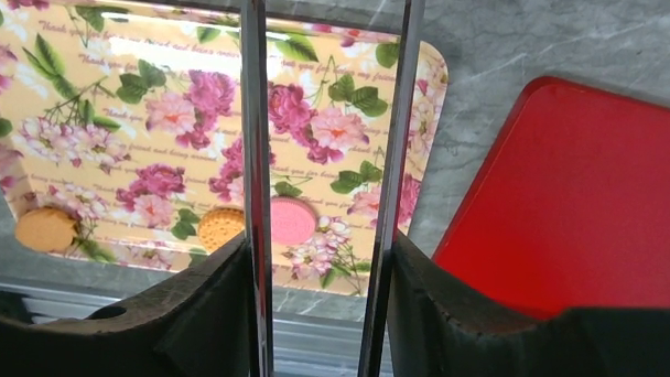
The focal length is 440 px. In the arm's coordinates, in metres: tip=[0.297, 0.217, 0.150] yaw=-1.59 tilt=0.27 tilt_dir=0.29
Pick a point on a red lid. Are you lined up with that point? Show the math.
Red lid: pixel (568, 221)
Spot straight below the gripper: (349, 81)
Offset right in the picture ≈ 0.159 m
Offset up in the picture ≈ -0.103 m
Picture right, in the arm's axes = (cos(yaw), sin(yaw)) = (cos(-1.59), sin(-1.59)) = (-0.019, -1.000)
Picture up, in the arm's axes = (-sin(yaw), cos(yaw)) = (1.000, -0.019)
Move = offset right * picture right + offset up * picture up = 0.159 * (-0.019, -1.000) + (-0.103) * (1.000, -0.019) = (-0.106, -0.157) m
Target = tip + move = (0.297, 0.217) + (-0.106, -0.157) = (0.191, 0.060) m
Length of the move = sqrt((-0.106)^2 + (-0.157)^2) = 0.189 m
Lined up (within 0.02 m)? 0.189 >= 0.02, so no
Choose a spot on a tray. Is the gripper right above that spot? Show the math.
Tray: pixel (110, 100)
Spot straight below the gripper: (349, 81)
Offset right in the picture ≈ -0.152 m
Offset up in the picture ≈ -0.016 m
Picture right, in the arm's axes = (cos(yaw), sin(yaw)) = (cos(-1.59), sin(-1.59)) = (-0.019, -1.000)
Picture up, in the arm's axes = (-sin(yaw), cos(yaw)) = (1.000, -0.019)
Move = offset right * picture right + offset up * picture up = -0.152 * (-0.019, -1.000) + (-0.016) * (1.000, -0.019) = (-0.013, 0.152) m
Target = tip + move = (0.297, 0.217) + (-0.013, 0.152) = (0.284, 0.369) m
Length of the move = sqrt((-0.013)^2 + 0.152^2) = 0.153 m
Lined up (within 0.02 m)? 0.153 >= 0.02, so no
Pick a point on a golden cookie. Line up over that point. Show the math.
Golden cookie: pixel (46, 229)
Spot straight below the gripper: (349, 81)
Offset right in the picture ≈ -0.229 m
Offset up in the picture ≈ -0.119 m
Picture right, in the arm's axes = (cos(yaw), sin(yaw)) = (cos(-1.59), sin(-1.59)) = (-0.019, -1.000)
Picture up, in the arm's axes = (-sin(yaw), cos(yaw)) = (1.000, -0.019)
Move = offset right * picture right + offset up * picture up = -0.229 * (-0.019, -1.000) + (-0.119) * (1.000, -0.019) = (-0.115, 0.231) m
Target = tip + move = (0.297, 0.217) + (-0.115, 0.231) = (0.182, 0.448) m
Length of the move = sqrt((-0.115)^2 + 0.231^2) = 0.258 m
Lined up before moving (within 0.02 m)? 0.258 >= 0.02, so no
